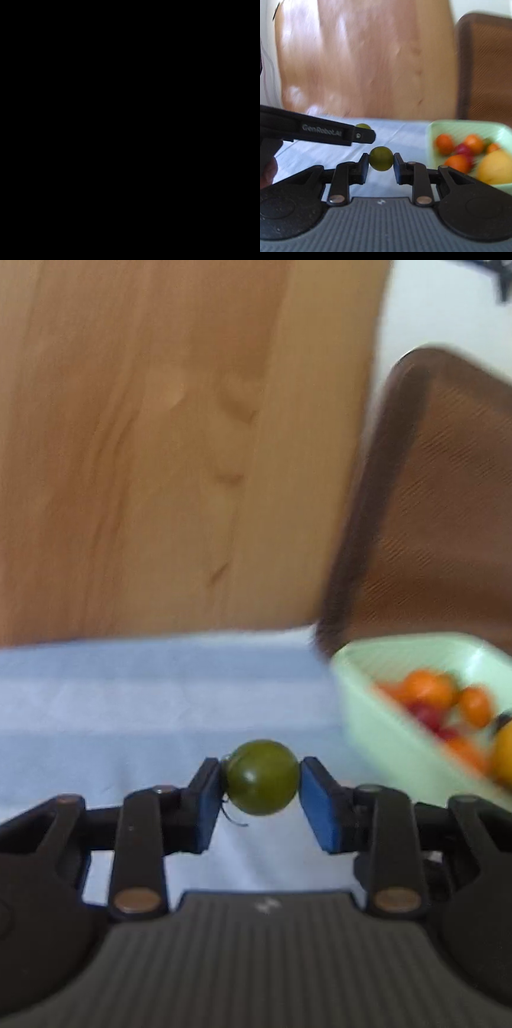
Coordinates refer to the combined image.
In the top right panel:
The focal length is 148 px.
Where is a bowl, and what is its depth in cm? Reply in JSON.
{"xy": [439, 127], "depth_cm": 26.4}
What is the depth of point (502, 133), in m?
0.214
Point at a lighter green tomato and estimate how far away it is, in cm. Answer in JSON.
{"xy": [381, 158], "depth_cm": 12.8}
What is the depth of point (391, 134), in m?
0.352
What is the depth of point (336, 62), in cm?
44.3
